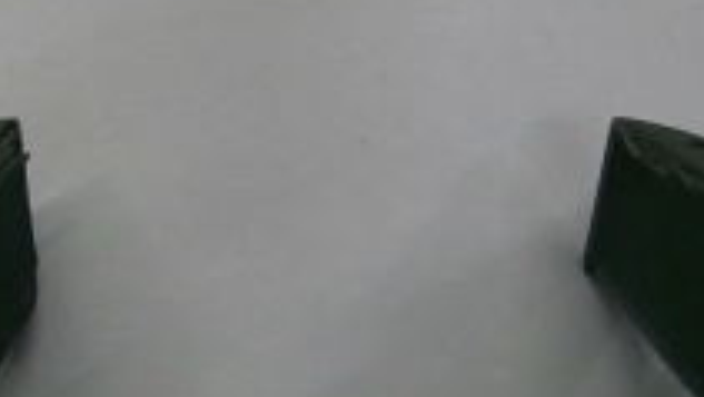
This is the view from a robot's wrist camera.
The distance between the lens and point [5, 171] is 8.0 centimetres.
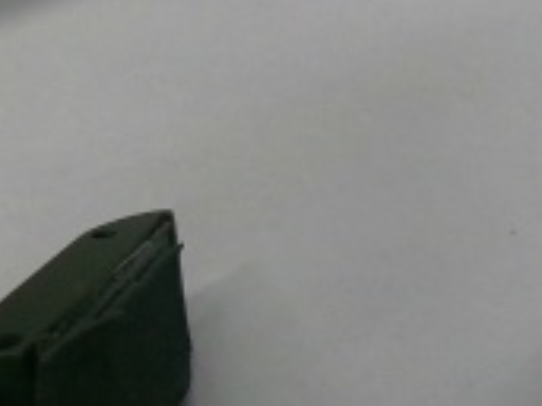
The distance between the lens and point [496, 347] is 10.0 centimetres.
